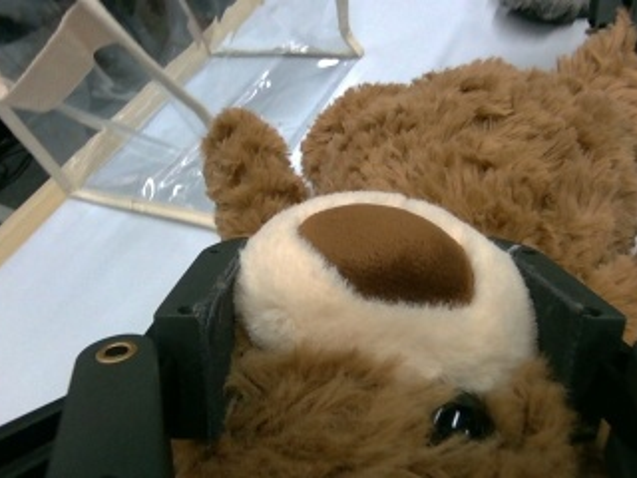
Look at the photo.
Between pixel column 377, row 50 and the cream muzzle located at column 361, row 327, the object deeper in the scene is pixel column 377, row 50.
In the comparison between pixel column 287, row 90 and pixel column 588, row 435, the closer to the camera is pixel column 588, row 435.
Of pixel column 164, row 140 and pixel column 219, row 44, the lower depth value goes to pixel column 164, row 140.
